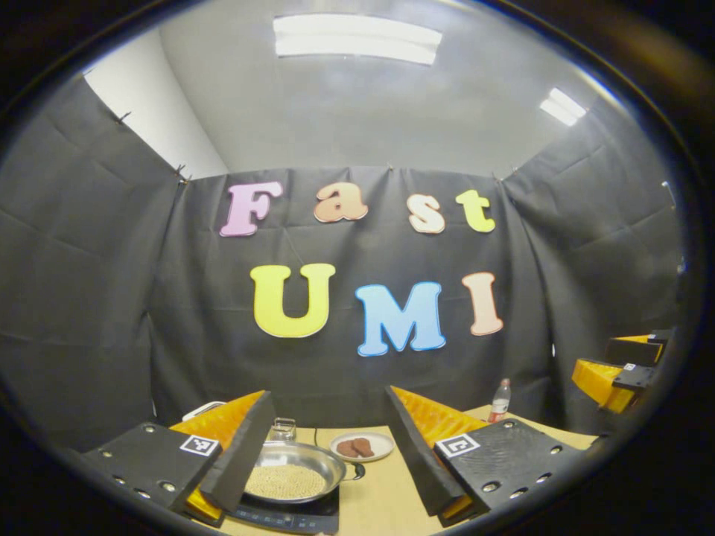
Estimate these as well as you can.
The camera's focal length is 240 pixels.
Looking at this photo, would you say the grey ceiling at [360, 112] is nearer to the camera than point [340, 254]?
No.
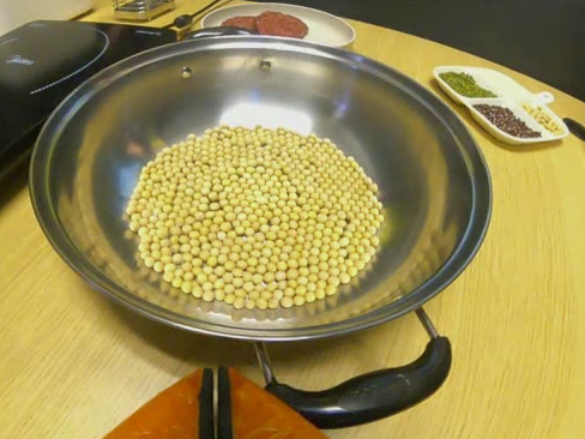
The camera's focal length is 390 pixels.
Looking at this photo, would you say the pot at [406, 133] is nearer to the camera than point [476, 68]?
Yes.
